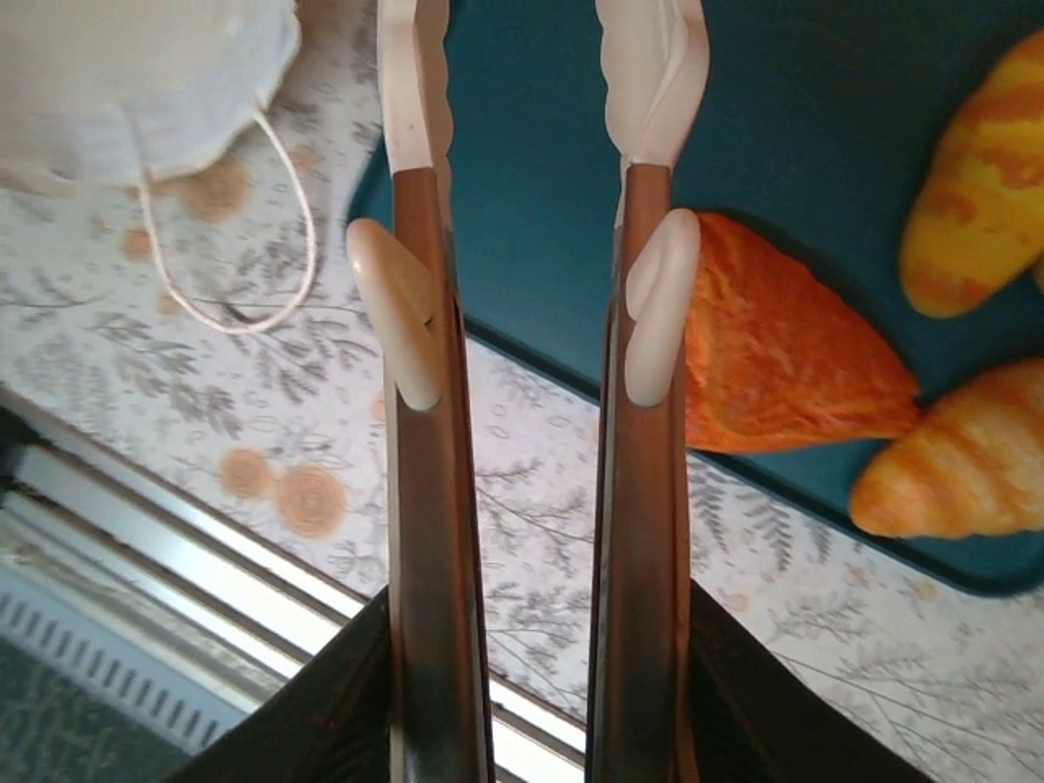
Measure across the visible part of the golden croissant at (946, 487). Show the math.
Actual span ≈ 6.2 cm
Edge pixels: (946, 395), (946, 539)
Span in pixels = 539 − 395 = 144 px
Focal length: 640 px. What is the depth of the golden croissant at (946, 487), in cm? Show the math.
Distance = focal length × actual span / span in pixels = 640 × 6.2 / 144 = 27.6 cm
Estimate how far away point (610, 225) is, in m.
0.314
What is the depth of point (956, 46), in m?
0.290
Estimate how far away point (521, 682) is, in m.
0.331
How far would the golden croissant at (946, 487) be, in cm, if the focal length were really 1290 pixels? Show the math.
Distance = focal length × actual span / span in pixels = 1290 × 6.2 / 144 = 55.5 cm
